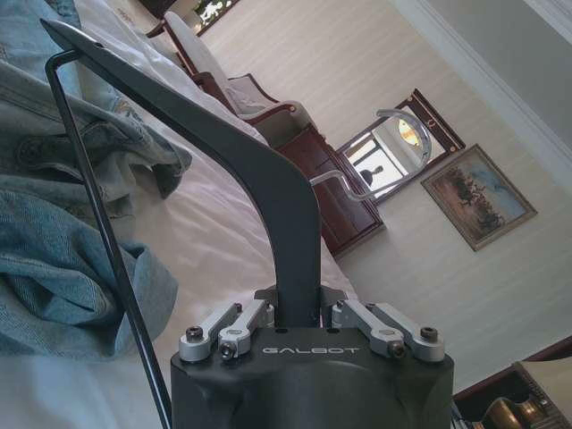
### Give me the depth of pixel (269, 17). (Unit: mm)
4061

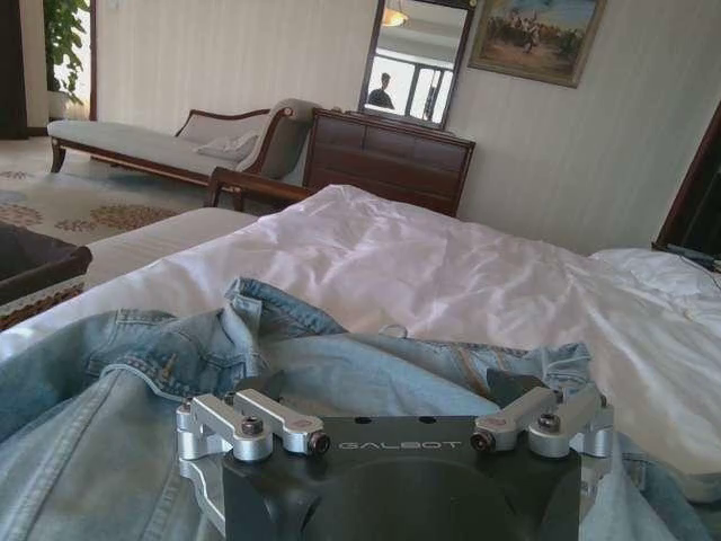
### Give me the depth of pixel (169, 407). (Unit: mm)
392

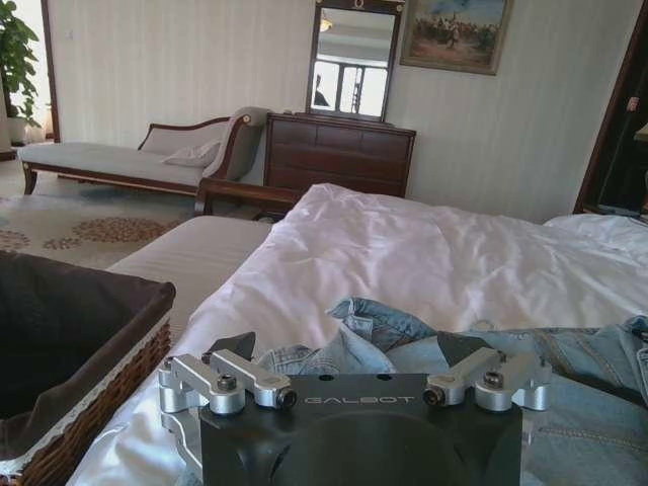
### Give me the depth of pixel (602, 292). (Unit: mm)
947

